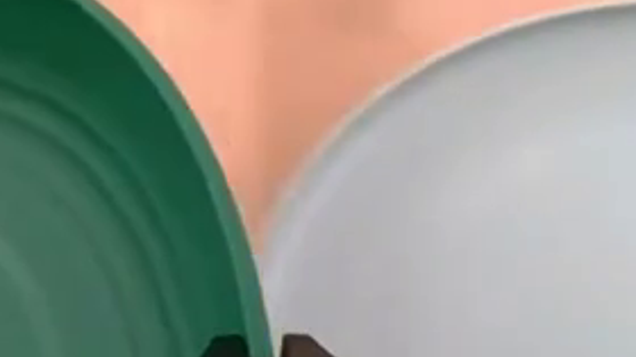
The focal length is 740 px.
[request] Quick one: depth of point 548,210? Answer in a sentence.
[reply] From the lens, point 548,210 is about 8.8 inches away.
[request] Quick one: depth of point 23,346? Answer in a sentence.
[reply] From the lens, point 23,346 is about 5.5 inches away.
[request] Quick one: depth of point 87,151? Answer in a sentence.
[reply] From the lens, point 87,151 is about 5.9 inches away.
